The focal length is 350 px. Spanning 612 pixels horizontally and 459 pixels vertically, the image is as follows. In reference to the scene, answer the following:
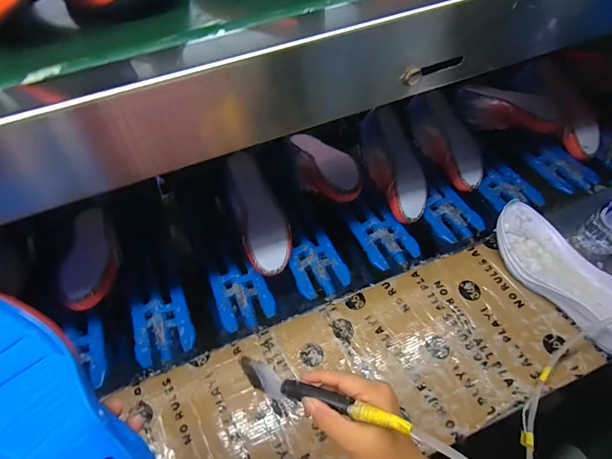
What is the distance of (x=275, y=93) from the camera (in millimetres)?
713

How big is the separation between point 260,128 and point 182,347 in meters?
0.45

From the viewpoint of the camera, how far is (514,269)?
561 millimetres

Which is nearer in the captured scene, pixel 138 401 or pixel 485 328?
pixel 138 401

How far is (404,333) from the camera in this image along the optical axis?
520mm

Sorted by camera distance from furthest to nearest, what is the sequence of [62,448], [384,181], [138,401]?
[384,181], [138,401], [62,448]

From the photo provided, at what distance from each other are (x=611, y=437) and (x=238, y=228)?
118.2 cm

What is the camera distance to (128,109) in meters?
0.55

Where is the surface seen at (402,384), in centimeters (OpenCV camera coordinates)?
(13.3, 21.6, 47.8)

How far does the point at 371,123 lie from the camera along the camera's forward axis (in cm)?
72.8

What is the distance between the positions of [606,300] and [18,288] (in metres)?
0.94

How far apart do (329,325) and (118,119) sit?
464mm

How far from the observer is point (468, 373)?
0.49 m

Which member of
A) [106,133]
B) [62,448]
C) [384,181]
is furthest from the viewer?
[384,181]

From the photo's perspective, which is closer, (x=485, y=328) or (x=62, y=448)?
(x=62, y=448)

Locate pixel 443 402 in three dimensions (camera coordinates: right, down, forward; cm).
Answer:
(18.7, 23.6, 46.9)

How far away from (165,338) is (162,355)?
0.03 meters

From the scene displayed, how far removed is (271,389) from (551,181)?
28.96 inches

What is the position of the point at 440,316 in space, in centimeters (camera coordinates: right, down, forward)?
(20.6, 13.4, 53.5)

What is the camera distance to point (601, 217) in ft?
1.83

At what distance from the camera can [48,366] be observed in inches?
10.93

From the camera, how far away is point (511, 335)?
1.705 ft
